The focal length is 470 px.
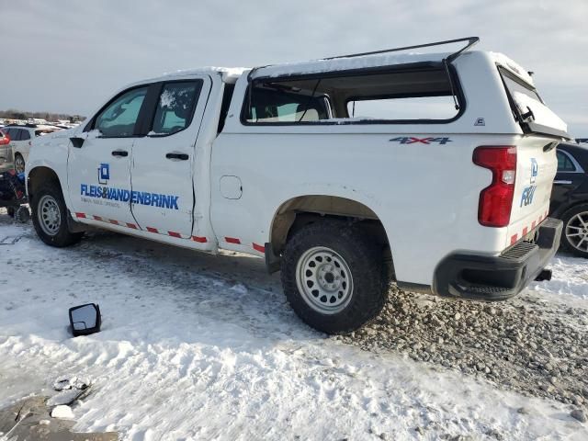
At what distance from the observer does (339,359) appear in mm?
3316

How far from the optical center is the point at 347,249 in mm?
3439

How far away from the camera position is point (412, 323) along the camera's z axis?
395 cm

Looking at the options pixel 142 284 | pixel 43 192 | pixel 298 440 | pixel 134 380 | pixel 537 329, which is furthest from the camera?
pixel 43 192

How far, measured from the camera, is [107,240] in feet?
21.2

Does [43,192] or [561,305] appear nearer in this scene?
[561,305]

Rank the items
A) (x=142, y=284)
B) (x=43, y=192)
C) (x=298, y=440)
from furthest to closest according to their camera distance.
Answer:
1. (x=43, y=192)
2. (x=142, y=284)
3. (x=298, y=440)

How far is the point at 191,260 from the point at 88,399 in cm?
294

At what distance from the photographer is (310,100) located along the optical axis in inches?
193

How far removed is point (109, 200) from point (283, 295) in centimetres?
219

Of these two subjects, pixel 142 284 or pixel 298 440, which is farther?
pixel 142 284

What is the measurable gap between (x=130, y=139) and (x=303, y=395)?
3.28 m

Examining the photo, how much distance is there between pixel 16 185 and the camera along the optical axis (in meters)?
7.66

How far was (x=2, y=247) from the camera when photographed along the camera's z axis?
19.4 feet

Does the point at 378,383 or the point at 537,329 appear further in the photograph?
the point at 537,329

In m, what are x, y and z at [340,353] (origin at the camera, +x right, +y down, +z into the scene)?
(0.34, 0.97, 3.42)

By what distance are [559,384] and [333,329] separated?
1555 millimetres

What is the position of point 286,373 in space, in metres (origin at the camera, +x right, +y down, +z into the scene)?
(-0.05, 1.01, 3.11)

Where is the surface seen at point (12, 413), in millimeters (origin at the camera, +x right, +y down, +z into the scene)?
(-1581, 1086, 2629)

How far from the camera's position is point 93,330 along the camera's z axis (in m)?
3.58

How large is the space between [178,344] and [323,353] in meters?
1.07

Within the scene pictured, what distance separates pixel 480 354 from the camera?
346 centimetres

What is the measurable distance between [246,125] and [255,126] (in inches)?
4.1
